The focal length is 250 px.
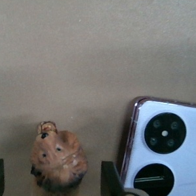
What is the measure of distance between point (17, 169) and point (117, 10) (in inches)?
5.69

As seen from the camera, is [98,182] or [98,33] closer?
[98,33]

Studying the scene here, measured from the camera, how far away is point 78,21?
7.20 inches

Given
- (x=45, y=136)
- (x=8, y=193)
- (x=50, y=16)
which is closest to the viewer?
(x=45, y=136)

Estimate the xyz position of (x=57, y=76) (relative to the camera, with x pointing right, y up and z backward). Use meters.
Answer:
(-0.031, 0.016, -0.188)

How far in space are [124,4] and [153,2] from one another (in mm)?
21

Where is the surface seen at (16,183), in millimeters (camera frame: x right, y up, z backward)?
(-65, -68, -199)

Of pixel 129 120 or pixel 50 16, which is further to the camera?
pixel 129 120

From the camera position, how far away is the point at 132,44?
19.2 centimetres

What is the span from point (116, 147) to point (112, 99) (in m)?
0.039

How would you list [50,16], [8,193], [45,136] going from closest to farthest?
[45,136] → [50,16] → [8,193]

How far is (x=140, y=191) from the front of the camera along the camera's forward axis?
18.9 centimetres

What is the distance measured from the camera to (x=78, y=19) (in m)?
0.182

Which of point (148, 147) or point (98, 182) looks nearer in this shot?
point (148, 147)

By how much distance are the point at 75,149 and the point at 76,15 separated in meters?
0.099

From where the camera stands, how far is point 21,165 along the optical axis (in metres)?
0.197

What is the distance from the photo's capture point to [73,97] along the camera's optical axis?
0.633 ft

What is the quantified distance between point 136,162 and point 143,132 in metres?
0.023

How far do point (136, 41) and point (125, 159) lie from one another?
8.8 cm

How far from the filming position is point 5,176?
19.6cm

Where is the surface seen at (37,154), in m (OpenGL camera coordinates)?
(-0.031, -0.029, -0.129)

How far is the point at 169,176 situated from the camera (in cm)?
19.5

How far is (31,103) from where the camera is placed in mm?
189
